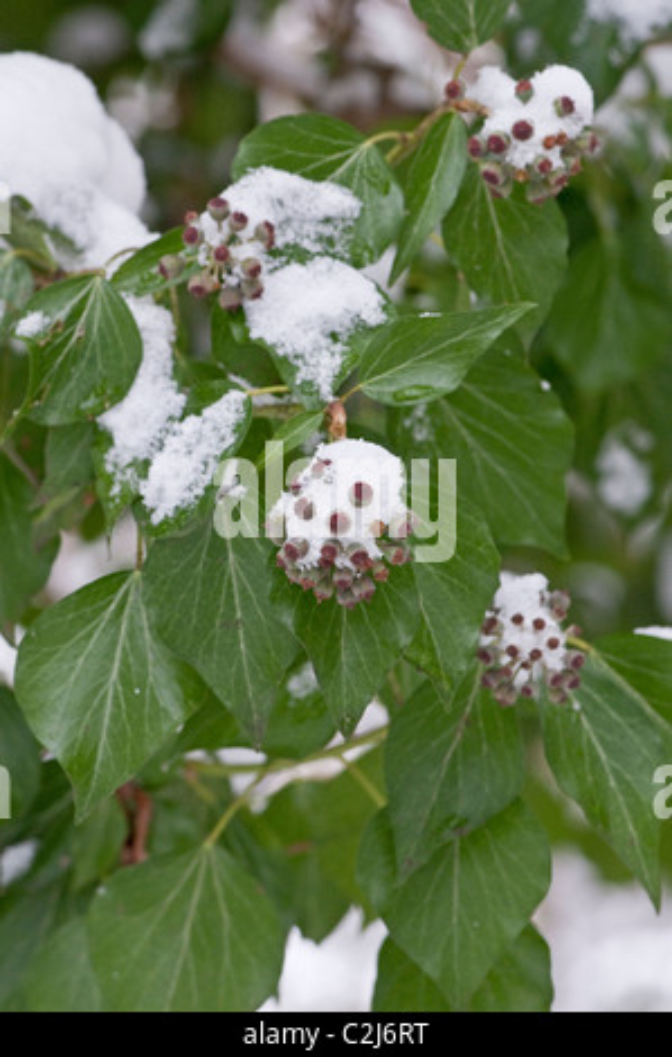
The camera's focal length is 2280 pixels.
1. Is the ivy berry cluster at pixel column 344, row 522's width bigger than 80 millimetres? (yes/no)
no
2. Before the grasp: does the green ivy leaf at pixel column 100, row 687 fit within a 80 millimetres grip aperture? (yes/no)
yes
3. Depth-wise, which is further back, the plant stem at pixel column 288, row 768 or the green ivy leaf at pixel column 100, row 687?
the plant stem
